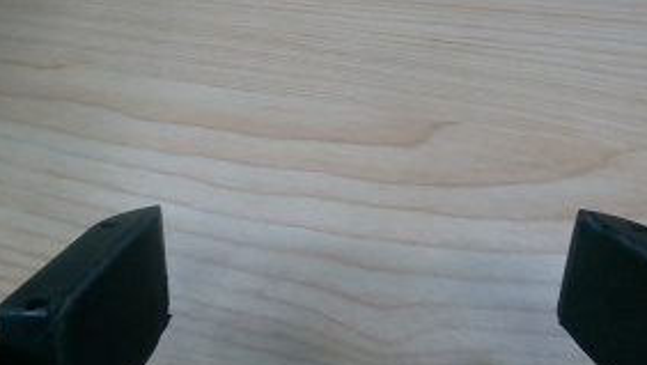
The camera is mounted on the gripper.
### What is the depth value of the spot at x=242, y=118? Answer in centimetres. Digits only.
16.1

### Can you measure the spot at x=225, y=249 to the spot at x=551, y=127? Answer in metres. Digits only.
0.107

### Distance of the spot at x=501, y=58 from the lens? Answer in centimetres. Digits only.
17.8

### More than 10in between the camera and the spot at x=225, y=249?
No

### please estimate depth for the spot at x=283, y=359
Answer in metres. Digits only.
0.113

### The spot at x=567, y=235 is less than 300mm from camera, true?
Yes

